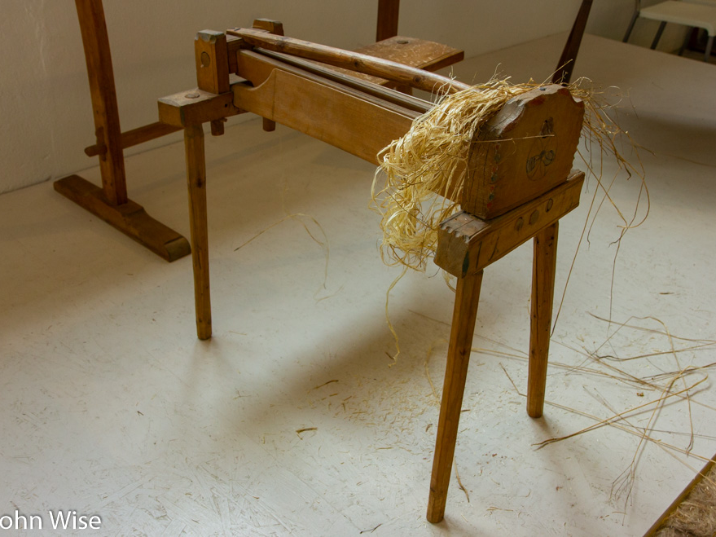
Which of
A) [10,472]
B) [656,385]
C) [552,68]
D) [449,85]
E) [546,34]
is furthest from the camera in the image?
[546,34]

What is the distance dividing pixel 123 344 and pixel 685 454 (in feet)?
4.76

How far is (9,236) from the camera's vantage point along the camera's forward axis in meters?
2.29

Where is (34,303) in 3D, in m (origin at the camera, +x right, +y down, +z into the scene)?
(-0.95, 0.10, 1.99)

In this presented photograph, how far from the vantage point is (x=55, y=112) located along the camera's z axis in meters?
2.58

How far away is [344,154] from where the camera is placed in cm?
301

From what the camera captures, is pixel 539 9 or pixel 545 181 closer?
pixel 545 181

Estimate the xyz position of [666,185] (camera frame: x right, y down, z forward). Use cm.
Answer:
(127, -34, 282)

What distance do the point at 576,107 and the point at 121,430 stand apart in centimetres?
121

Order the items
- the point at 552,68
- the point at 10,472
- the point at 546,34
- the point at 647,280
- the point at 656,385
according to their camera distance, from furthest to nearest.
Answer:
the point at 546,34
the point at 552,68
the point at 647,280
the point at 656,385
the point at 10,472

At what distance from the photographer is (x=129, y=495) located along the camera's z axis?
144 centimetres

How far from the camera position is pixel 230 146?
3.00m

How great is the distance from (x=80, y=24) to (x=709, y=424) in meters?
2.15

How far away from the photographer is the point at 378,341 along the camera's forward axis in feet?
6.28

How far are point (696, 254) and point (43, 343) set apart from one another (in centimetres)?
210

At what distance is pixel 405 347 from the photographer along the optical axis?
1.91 metres

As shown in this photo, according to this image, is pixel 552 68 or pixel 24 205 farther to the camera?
pixel 552 68

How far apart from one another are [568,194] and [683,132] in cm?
239

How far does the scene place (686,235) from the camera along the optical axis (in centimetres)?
247

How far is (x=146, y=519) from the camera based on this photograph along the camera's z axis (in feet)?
4.55

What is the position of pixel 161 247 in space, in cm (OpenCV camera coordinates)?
(-64, -7, 221)

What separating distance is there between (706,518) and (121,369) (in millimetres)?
1407

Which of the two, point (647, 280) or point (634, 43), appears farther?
point (634, 43)
